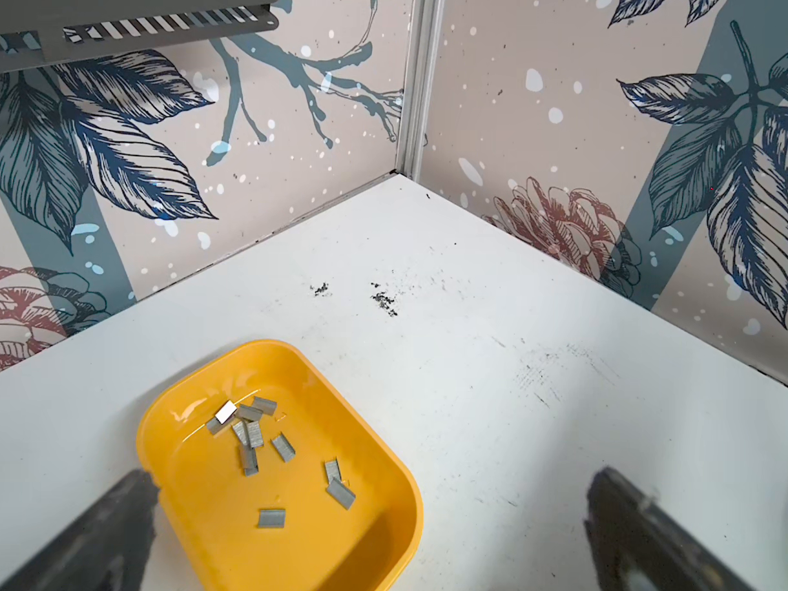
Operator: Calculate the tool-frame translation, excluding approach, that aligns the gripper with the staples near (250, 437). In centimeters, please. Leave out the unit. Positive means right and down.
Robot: -11.6, 27.7
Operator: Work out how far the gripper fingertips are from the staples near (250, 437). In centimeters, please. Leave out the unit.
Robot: 39.1
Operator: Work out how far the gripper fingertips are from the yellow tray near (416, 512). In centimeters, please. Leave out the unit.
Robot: 29.6
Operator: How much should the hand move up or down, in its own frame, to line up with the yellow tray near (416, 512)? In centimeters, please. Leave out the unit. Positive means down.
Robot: 24.8
